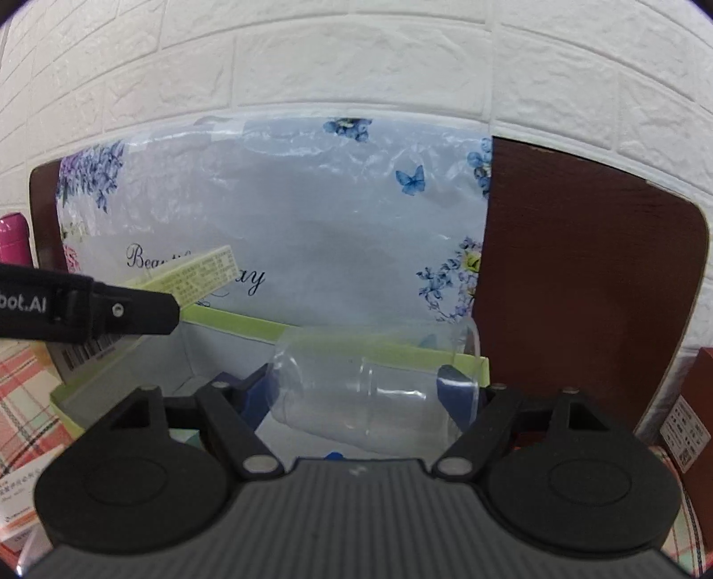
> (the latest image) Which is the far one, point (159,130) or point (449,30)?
point (159,130)
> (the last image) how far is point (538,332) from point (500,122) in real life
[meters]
0.151
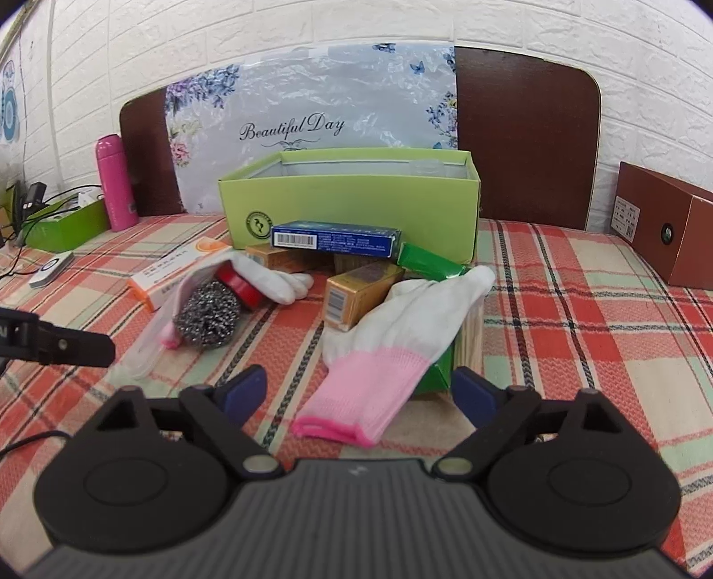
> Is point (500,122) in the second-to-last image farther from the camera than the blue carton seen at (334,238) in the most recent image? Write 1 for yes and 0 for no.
0
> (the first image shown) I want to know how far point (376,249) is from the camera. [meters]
0.219
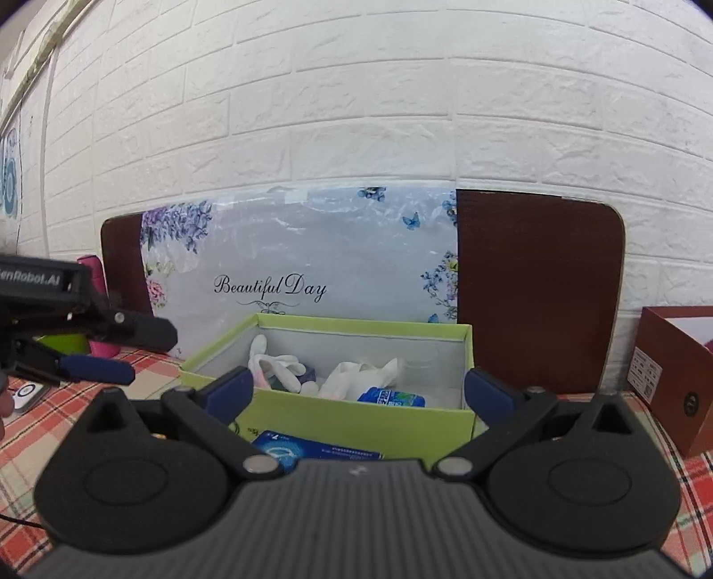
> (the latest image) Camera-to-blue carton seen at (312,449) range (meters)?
0.250
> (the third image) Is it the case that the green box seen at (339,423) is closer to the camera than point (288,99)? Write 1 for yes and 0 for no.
1
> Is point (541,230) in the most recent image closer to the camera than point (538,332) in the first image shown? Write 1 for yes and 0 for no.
0
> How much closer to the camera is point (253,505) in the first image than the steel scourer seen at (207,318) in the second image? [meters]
0.176
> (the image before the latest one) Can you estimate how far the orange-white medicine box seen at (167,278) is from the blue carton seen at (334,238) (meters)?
0.177
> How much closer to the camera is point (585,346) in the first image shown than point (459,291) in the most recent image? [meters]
0.153
